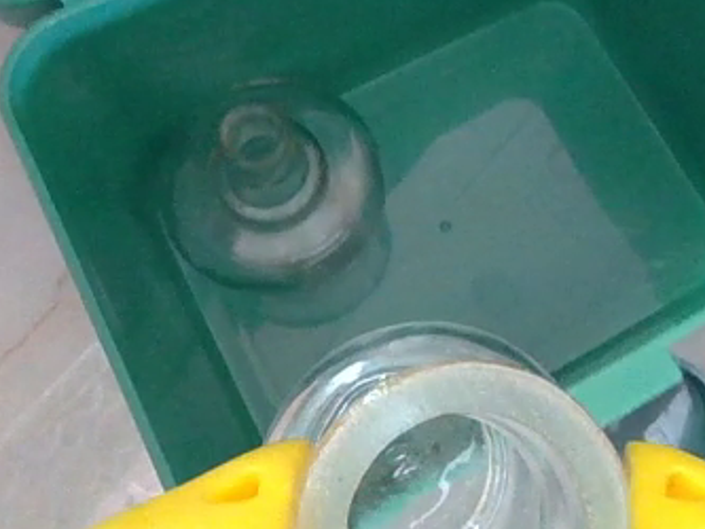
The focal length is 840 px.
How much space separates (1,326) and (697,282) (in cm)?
27.5

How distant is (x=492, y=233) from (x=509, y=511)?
0.26 m

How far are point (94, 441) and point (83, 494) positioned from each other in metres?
0.02

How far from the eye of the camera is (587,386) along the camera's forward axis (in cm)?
20.0

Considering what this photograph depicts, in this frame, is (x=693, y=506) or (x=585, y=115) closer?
(x=693, y=506)

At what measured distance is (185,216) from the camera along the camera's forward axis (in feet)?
0.96

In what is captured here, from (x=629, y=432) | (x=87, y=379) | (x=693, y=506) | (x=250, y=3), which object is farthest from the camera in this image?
(x=87, y=379)

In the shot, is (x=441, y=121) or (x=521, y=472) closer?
(x=521, y=472)

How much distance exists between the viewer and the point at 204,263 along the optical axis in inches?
11.67

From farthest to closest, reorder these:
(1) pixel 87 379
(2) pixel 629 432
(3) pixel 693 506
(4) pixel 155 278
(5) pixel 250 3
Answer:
(1) pixel 87 379, (4) pixel 155 278, (5) pixel 250 3, (2) pixel 629 432, (3) pixel 693 506

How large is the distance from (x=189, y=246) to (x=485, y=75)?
0.477ft

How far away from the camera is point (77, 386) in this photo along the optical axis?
335 mm

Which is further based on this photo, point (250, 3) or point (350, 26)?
point (350, 26)

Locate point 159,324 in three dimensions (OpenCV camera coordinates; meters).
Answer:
(-0.058, 0.018, 0.267)

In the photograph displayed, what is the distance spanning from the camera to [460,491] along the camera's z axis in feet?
0.29

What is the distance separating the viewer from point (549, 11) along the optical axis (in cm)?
35.4

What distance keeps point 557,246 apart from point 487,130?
0.06 m

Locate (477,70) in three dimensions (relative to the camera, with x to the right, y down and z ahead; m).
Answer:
(0.054, -0.083, 0.350)

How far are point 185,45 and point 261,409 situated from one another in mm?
138

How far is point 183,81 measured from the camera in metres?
0.28

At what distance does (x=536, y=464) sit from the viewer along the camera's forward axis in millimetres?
84

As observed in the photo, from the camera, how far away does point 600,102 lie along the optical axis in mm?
344

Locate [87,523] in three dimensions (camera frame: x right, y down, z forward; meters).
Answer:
(-0.095, 0.093, 0.325)
